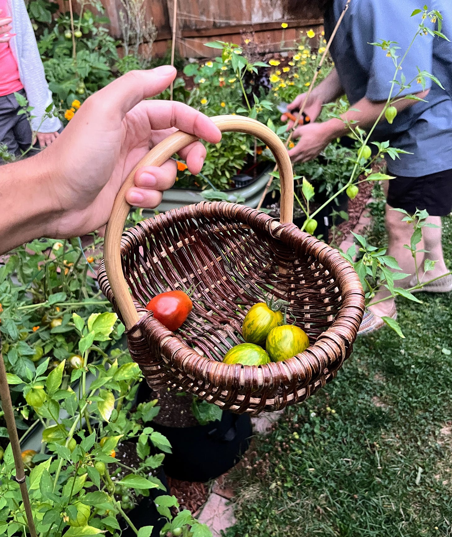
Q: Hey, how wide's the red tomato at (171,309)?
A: 0.05 m.
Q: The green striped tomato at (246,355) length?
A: 0.05 m.
